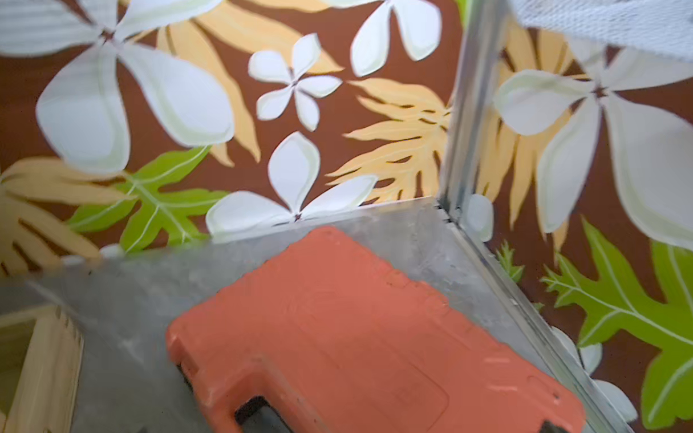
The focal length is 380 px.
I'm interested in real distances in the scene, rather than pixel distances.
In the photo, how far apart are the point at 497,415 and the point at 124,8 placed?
42.7 centimetres

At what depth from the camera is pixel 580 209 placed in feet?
1.19

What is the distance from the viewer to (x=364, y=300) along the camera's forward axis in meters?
0.32

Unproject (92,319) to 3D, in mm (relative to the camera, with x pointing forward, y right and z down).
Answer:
(375, -258, 98)

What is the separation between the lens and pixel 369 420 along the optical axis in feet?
0.80

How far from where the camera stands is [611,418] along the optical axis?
13.75 inches

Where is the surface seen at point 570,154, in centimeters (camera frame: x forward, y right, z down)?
(36.6, 20.6, -5.2)

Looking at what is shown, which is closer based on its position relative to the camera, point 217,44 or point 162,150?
point 217,44

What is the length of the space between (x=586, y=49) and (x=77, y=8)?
0.43 meters

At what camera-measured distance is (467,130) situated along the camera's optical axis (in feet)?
1.61

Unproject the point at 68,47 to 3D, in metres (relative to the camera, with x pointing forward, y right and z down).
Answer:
(0.346, -0.253, -0.142)

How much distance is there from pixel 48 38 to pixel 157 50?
0.292 ft

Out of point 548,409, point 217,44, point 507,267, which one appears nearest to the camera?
point 548,409

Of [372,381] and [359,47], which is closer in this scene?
[372,381]

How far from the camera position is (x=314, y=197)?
0.51 m

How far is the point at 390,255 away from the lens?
0.44m

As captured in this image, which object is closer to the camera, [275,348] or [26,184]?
[275,348]

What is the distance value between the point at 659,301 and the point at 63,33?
0.54m

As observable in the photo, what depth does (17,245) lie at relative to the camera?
17.01 inches

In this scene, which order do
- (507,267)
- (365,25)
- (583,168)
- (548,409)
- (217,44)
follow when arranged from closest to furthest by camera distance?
(548,409) → (583,168) → (217,44) → (365,25) → (507,267)

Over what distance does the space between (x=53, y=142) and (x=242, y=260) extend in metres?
0.22

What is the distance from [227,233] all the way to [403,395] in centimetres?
32.6

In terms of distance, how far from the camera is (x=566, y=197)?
1.238 ft
